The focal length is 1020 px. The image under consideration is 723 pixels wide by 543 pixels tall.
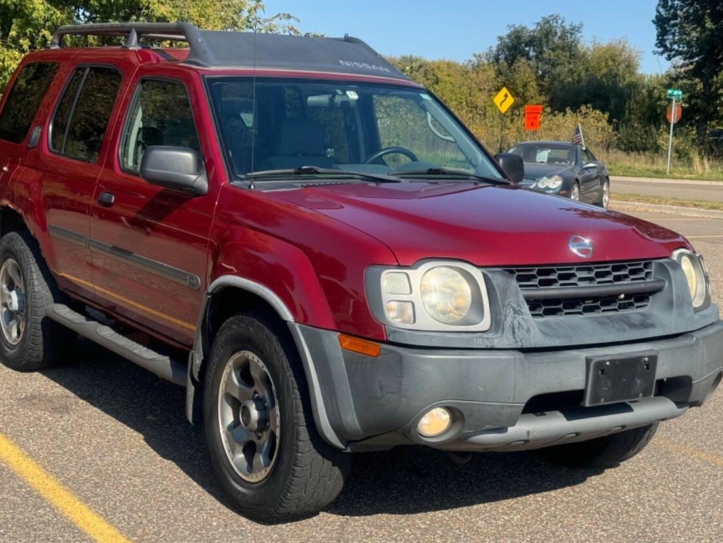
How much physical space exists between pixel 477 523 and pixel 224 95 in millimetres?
2295

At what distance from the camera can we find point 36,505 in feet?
13.8

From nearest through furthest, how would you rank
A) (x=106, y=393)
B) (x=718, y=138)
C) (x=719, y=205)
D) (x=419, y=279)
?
(x=419, y=279), (x=106, y=393), (x=719, y=205), (x=718, y=138)

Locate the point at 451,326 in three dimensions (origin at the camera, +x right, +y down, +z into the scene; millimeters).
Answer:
(323, 198, 3668)

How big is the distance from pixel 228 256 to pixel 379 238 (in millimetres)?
802

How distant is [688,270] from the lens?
4441 millimetres

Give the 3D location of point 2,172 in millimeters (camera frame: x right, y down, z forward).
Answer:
(-2376, -655, 6688)

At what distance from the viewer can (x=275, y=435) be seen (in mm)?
4086

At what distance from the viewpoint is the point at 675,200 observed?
2422cm

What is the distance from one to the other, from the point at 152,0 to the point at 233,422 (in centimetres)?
1986

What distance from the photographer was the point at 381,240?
148 inches

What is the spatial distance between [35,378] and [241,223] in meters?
2.68

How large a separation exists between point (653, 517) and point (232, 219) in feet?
7.20

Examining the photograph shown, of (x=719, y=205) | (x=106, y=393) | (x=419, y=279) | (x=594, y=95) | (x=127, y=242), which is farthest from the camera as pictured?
(x=594, y=95)

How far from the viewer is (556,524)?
13.9 feet

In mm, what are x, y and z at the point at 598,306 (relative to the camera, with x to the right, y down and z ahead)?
(936, 140, 4035)

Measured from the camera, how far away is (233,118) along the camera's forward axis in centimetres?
479

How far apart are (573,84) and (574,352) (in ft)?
204

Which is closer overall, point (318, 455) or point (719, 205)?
point (318, 455)

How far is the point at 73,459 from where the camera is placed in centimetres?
480

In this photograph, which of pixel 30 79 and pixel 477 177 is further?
pixel 30 79

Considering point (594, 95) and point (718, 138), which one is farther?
point (594, 95)

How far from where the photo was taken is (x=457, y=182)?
16.5 feet
